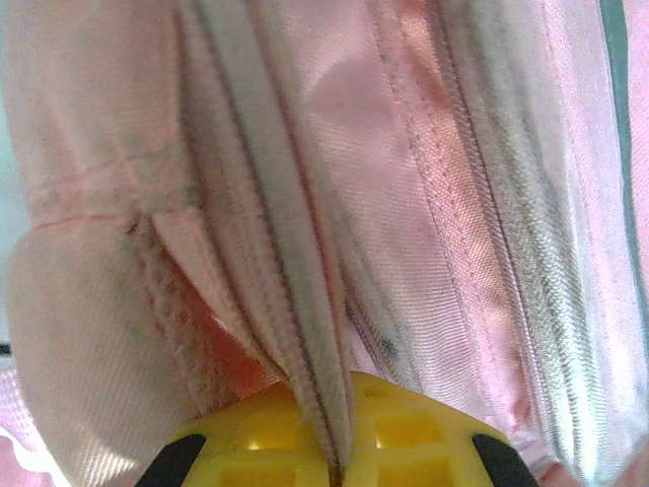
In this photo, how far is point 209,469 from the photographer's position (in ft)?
0.223

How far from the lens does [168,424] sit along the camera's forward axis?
90mm

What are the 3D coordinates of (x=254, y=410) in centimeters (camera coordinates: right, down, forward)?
(-1.4, 3.3, 8.1)

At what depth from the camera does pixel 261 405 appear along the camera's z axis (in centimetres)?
8.3

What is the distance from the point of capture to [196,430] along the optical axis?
0.252 ft

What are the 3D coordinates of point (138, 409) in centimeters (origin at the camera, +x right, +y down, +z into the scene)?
(-4.1, 3.7, 9.0)

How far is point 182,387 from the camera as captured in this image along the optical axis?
3.52 inches

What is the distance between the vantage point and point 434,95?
0.138 metres

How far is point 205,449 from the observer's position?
7.3 centimetres

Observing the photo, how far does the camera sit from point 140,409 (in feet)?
0.294

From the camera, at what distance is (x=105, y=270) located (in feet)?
0.277
